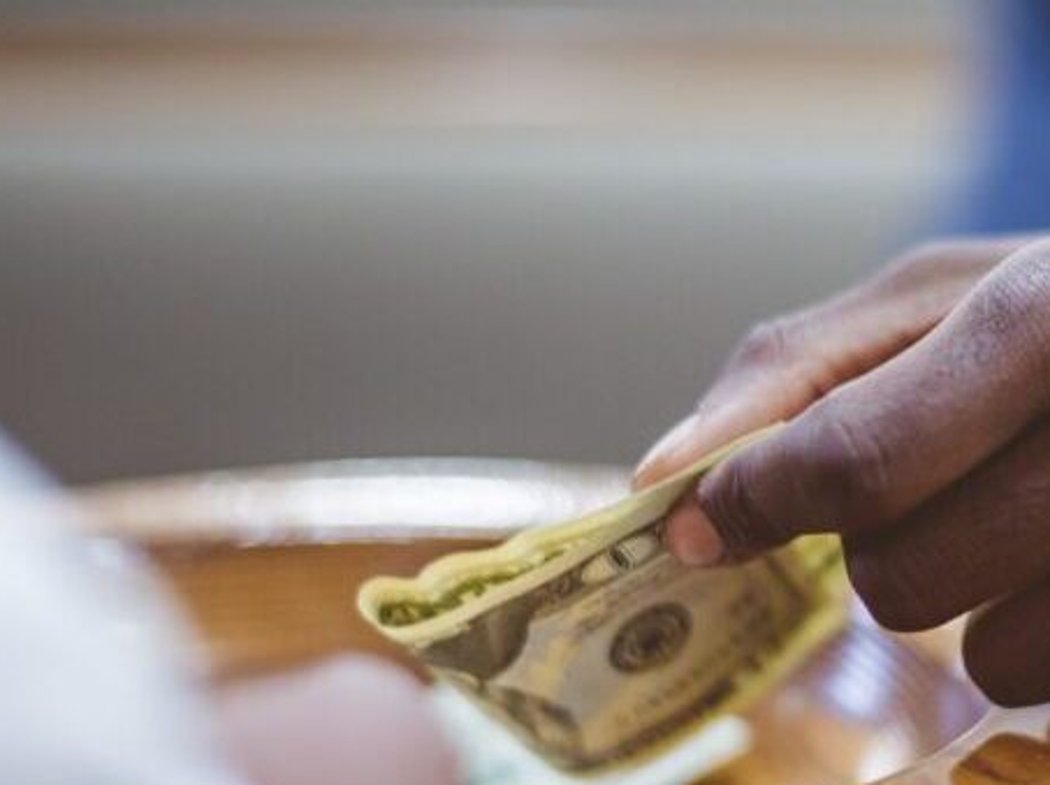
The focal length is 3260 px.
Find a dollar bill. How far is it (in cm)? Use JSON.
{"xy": [613, 626], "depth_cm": 56.2}
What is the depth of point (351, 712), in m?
0.48
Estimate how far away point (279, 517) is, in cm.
69.9
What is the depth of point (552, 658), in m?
0.56
